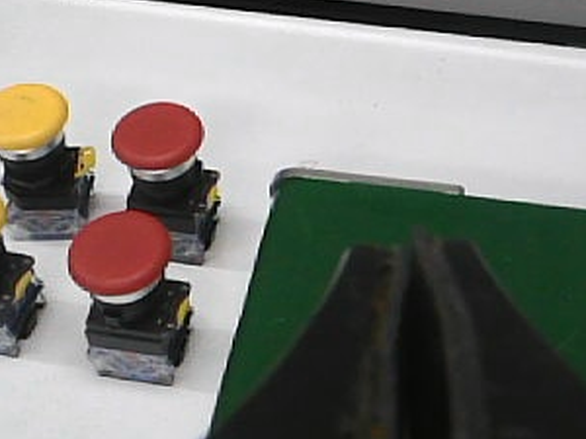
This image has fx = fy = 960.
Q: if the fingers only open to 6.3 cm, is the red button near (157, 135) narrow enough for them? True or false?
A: True
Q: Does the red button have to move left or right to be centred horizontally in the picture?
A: Right
